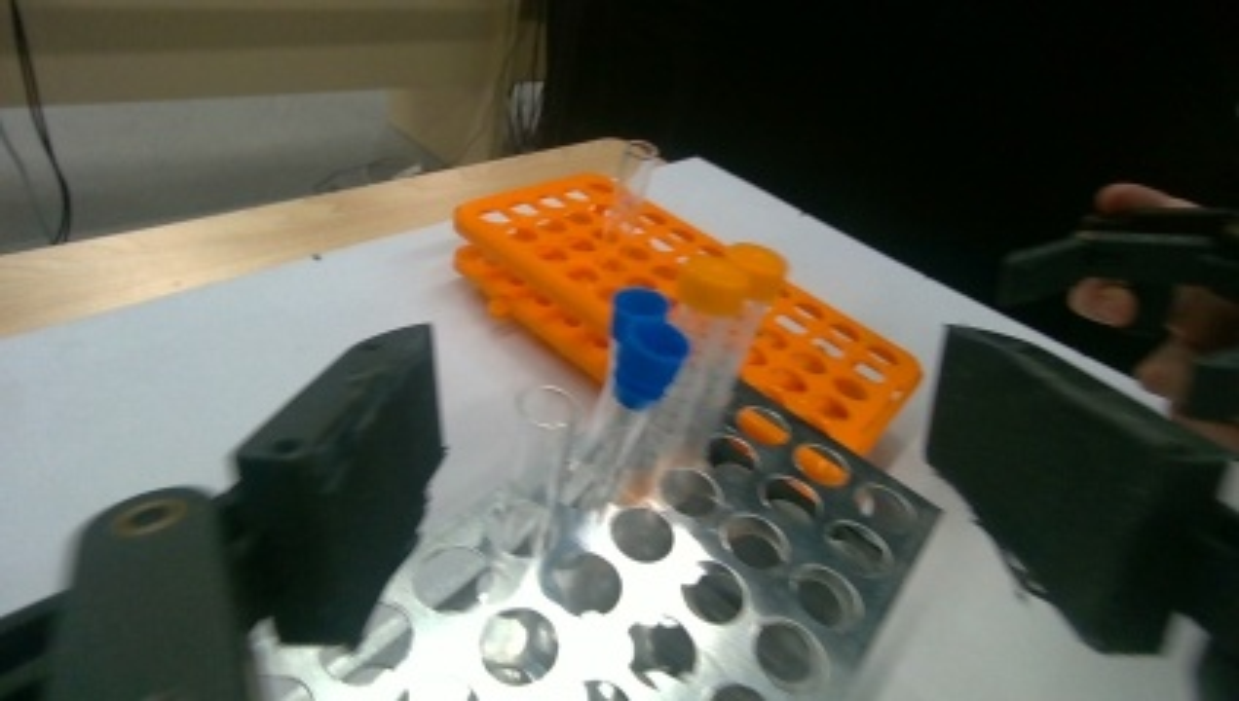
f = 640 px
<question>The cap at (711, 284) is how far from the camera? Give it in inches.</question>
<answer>Approximately 7.2 inches.</answer>
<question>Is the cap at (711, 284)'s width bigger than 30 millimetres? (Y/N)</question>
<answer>N.</answer>
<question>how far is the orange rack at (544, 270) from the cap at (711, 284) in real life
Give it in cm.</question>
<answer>Approximately 15.1 centimetres.</answer>
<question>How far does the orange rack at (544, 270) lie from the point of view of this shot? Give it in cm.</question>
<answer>Approximately 31.8 centimetres.</answer>
